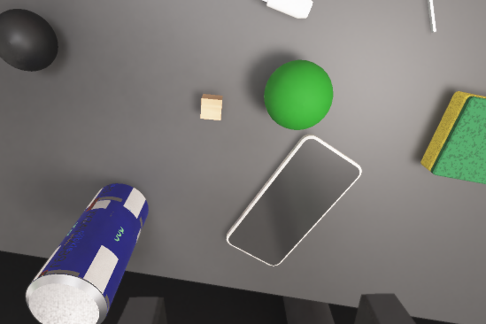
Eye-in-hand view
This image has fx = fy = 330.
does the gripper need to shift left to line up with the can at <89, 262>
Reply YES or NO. YES.
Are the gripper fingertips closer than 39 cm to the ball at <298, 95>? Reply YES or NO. YES.
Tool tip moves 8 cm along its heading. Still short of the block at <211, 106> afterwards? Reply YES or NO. YES.
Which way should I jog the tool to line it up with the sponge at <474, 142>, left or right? For the sponge at <474, 142>, it's right.
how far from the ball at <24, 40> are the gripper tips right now 24.1 cm, roughly.
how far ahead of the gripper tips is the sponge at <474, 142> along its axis Approx. 18.7 cm.
